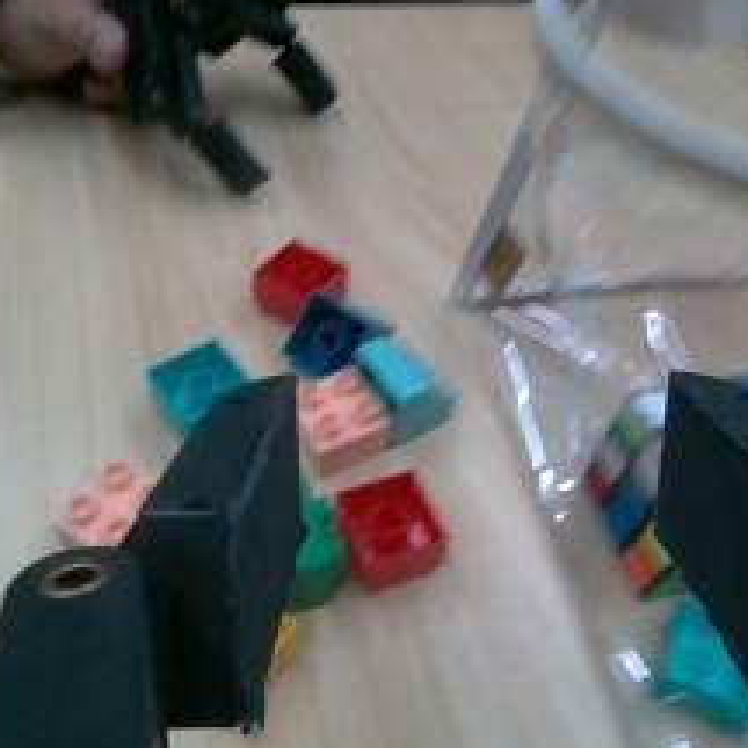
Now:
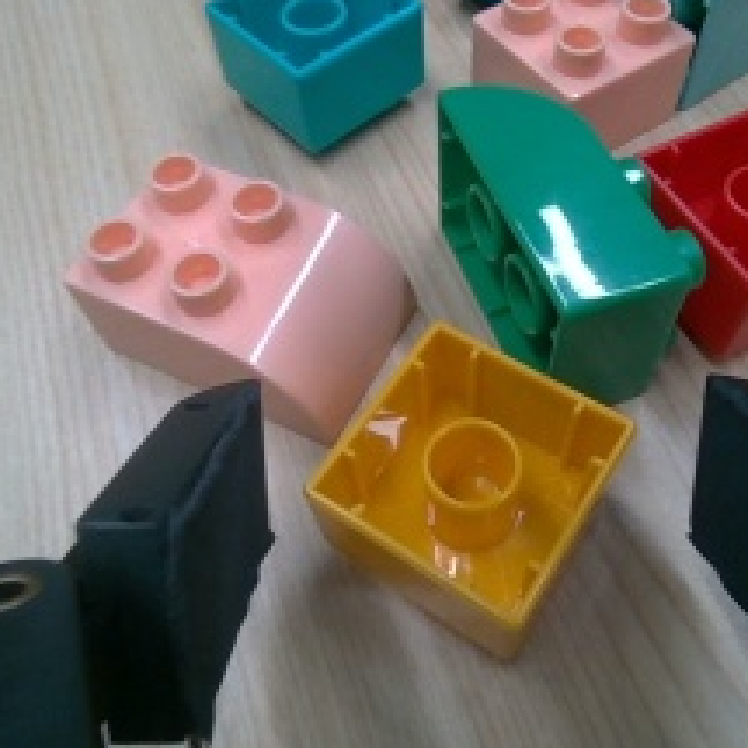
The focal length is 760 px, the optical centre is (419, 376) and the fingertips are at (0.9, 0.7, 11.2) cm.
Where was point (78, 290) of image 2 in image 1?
[59, 528]
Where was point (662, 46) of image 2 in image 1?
[372, 426]
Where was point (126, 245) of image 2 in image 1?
[86, 508]
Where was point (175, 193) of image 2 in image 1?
[115, 483]
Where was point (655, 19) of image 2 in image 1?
[368, 414]
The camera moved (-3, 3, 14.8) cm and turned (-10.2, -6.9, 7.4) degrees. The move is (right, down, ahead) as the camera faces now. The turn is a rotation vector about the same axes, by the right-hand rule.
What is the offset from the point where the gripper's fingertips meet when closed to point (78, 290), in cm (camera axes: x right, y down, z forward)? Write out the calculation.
In image 1: (59, 528)
Lens distortion: small
With the camera's turn undone = (59, 528) rotated by (10.2, 6.9, -7.4) degrees = (185, 423)
Shift in y = 423 − 290 = 133 px
Pixels from centre = 423 − 376 = 47 px
Depth = (focal length × move down − pixels from centre × move ahead) ÷ shift = (760 × 3 − 47 × 14.8) ÷ 133 = (2280 − 695.6) ÷ 133 = 1584.4 ÷ 133 = 11.9 cm
Right of the camera = (x − centre x) × depth ÷ focal length = (78 − 419) × 11.9 ÷ 760 = -5.3 cm
Down from the camera = (y − centre y) × depth ÷ focal length = (290 − 376) × 11.9 ÷ 760 = -1.3 cm
Offset = (right, down, depth) − fingertips = (-5.3, -1.3, 11.9) − (0.9, 0.7, 11.2) = (-6.2, -2.0, 0.7) cm
If I closed now, would that point be between the fingertips? no
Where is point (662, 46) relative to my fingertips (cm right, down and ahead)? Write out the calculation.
In image 1: (372, 426)
Lens distortion: small
With the camera's turn undone = (372, 426) rotated by (10.2, 6.9, -7.4) degrees = (462, 290)
Shift in y = 290 − 46 = 244 px
Pixels from centre = 290 − 376 = -86 px
Depth = (focal length × move down − pixels from centre × move ahead) ÷ shift = (760 × 3 − (-86) × 14.8) ÷ 244 = (2280 − (-1272.8)) ÷ 244 = 3552.8 ÷ 244 = 14.6 cm
Right of the camera = (x − centre x) × depth ÷ focal length = (662 − 419) × 14.6 ÷ 760 = 4.7 cm
Down from the camera = (y − centre y) × depth ÷ focal length = (46 − 376) × 14.6 ÷ 760 = -6.3 cm
Offset = (right, down, depth) − fingertips = (4.7, -6.3, 14.6) − (0.9, 0.7, 11.2) = (3.8, -7.0, 3.4) cm
If I closed now, would that point be between the fingertips? no
